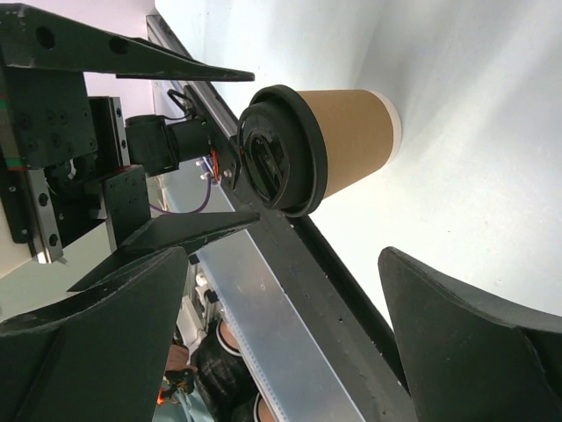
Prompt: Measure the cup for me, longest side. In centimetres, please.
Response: 11.0 centimetres.

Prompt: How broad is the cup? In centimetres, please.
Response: 7.5 centimetres.

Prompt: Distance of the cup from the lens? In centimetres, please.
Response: 21.5 centimetres.

